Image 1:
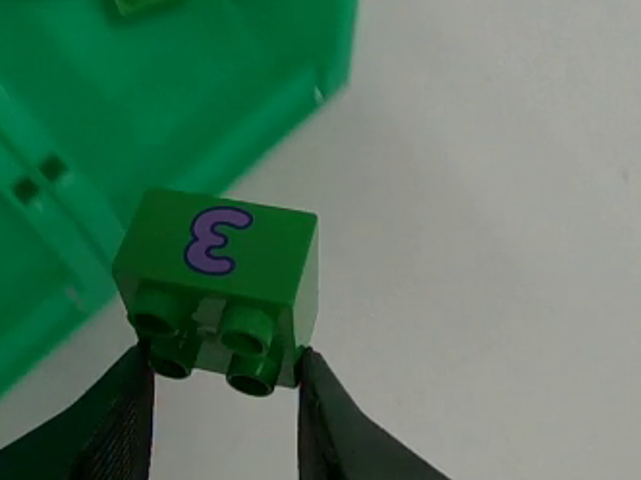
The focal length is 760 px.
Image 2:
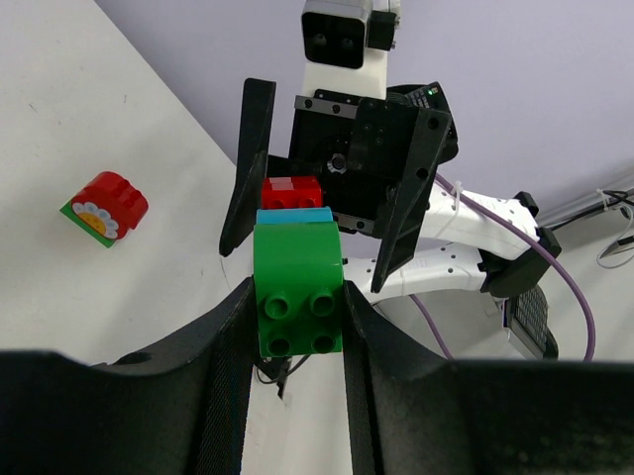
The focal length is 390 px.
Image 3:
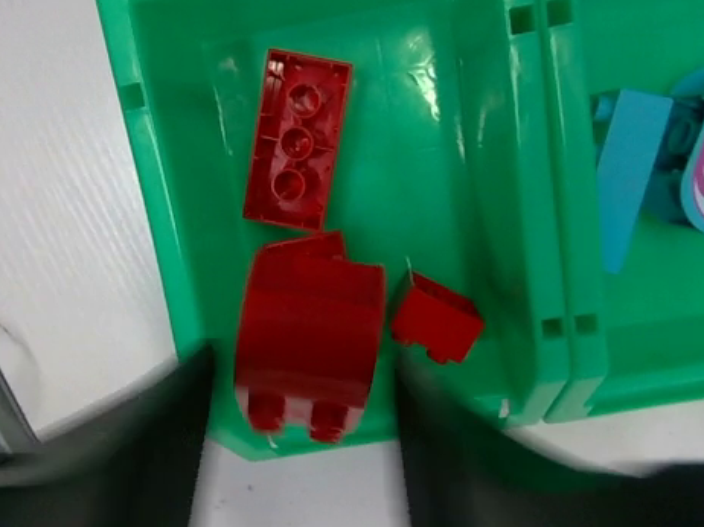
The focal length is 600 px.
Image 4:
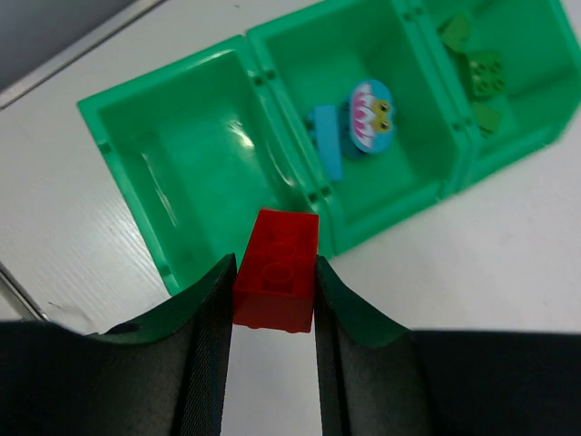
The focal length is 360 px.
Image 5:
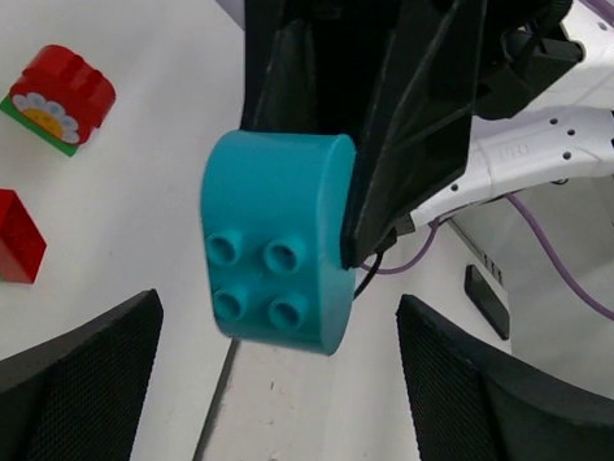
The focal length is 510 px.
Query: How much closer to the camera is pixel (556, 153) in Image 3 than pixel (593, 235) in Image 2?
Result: 0.724 m.
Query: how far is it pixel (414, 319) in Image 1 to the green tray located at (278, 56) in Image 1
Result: 0.146 m.
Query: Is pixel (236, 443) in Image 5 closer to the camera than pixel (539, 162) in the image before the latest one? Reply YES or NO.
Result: NO.
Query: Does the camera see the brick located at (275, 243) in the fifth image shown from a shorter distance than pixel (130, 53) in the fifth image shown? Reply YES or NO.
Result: YES.
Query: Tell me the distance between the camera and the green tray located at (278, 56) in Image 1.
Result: 0.303 m.
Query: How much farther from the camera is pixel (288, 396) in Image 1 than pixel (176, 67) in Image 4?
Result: 0.085 m.
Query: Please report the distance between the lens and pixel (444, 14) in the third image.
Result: 0.233 m.
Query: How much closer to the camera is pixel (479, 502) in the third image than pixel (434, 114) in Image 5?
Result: 0.073 m.
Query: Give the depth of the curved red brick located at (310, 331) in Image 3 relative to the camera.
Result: 0.145 m.
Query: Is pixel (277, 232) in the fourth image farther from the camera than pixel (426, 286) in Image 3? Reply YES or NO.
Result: NO.
